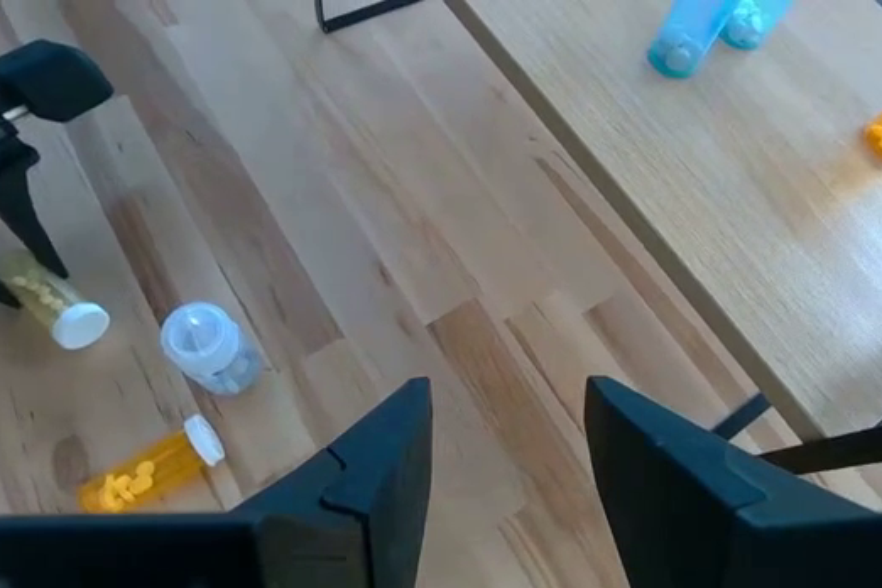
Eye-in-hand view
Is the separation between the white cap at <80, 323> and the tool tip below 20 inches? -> Yes.
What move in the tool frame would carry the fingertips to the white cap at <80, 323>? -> 8.8 inches left; 2.3 inches down; 7.0 inches forward.
